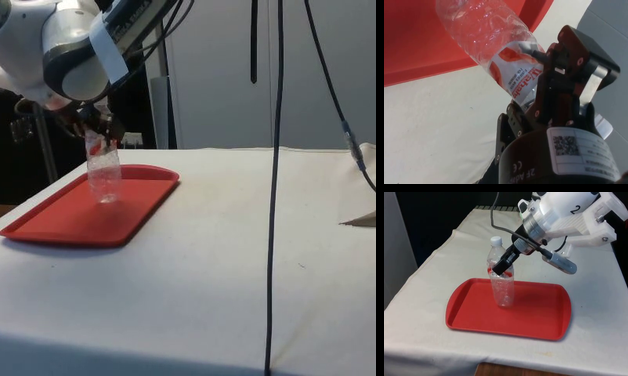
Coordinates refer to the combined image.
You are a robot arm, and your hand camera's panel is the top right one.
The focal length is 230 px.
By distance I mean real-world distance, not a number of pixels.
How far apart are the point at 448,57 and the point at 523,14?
0.481 ft

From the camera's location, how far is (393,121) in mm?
389

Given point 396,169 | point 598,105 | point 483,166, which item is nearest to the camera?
point 396,169

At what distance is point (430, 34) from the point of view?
0.31 metres

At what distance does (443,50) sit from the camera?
344 millimetres

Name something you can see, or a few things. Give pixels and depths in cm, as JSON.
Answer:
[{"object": "bottle", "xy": [495, 42], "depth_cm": 21.0}]

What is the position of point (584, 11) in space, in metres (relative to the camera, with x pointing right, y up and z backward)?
(0.186, 0.204, -0.562)

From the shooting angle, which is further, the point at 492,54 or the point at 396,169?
the point at 396,169

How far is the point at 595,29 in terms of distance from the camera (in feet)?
3.81

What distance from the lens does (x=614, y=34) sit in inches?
43.51

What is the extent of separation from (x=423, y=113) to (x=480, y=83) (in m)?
0.13

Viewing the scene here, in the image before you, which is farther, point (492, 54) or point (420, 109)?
point (420, 109)

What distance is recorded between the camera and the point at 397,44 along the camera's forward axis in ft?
0.94

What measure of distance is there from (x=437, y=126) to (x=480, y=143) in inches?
11.11

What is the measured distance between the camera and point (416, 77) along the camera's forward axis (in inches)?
12.83

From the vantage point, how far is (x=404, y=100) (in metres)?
0.37

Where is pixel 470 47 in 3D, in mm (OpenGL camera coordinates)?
(-35, 48, -228)

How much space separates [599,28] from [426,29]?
3.431ft
